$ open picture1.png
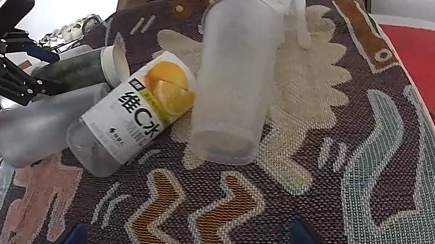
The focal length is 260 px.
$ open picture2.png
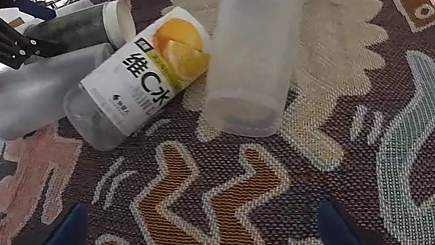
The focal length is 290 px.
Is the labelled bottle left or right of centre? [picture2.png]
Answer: Left.
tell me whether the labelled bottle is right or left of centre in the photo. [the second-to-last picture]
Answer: Left.
